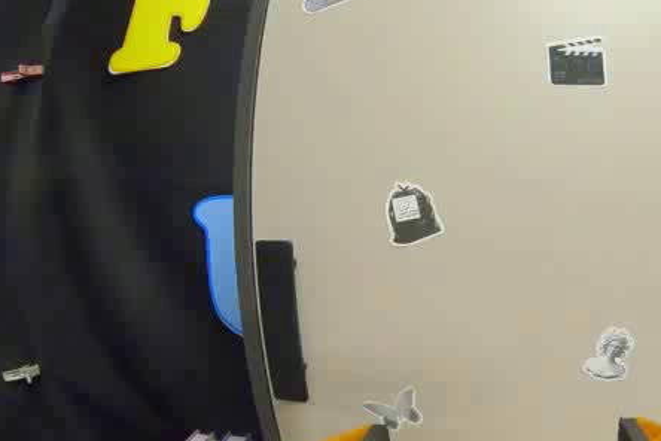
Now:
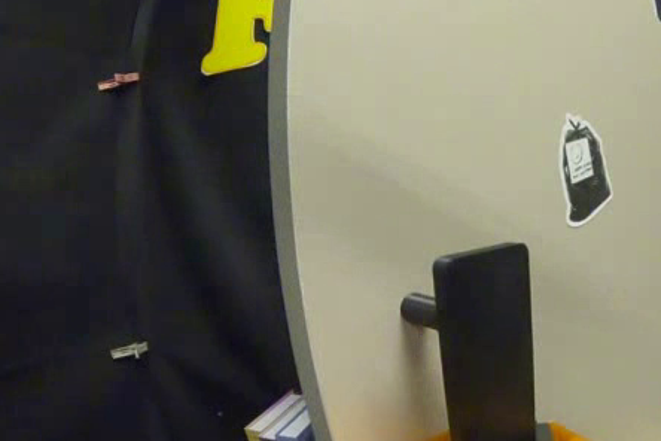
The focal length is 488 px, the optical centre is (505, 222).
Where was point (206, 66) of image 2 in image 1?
[113, 64]
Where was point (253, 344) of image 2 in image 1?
[151, 376]
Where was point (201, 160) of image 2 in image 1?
[98, 165]
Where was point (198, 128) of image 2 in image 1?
[100, 133]
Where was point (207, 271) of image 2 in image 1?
[99, 284]
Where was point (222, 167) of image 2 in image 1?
[118, 174]
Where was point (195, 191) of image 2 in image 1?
[90, 198]
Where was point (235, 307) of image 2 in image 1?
[127, 323]
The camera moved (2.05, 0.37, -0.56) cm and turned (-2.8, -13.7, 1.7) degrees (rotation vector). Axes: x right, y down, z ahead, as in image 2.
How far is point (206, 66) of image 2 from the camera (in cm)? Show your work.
Match in image 1: (113, 64)
Lens distortion: too large to triangulate
Depth ≈ 88.4 cm
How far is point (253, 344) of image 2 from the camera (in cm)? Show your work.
Match in image 1: (151, 376)
Lens distortion: too large to triangulate
Depth ≈ 88.7 cm
